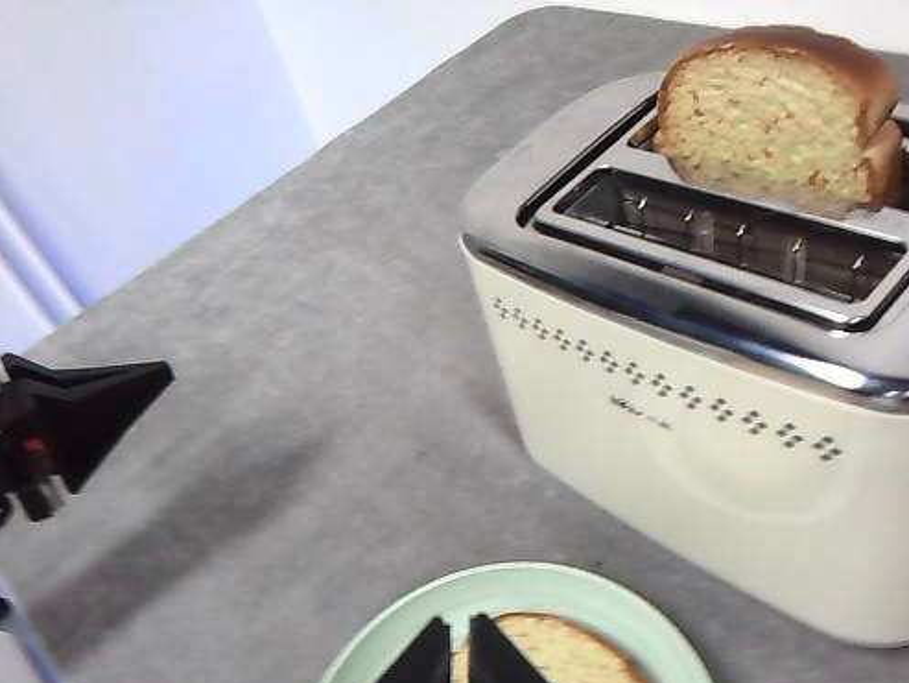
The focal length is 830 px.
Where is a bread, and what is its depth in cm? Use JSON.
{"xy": [775, 111], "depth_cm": 30.8}
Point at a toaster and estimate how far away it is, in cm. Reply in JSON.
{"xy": [786, 388], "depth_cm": 28.0}
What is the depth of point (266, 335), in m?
0.678
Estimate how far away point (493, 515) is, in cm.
49.5
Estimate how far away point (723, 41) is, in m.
0.312
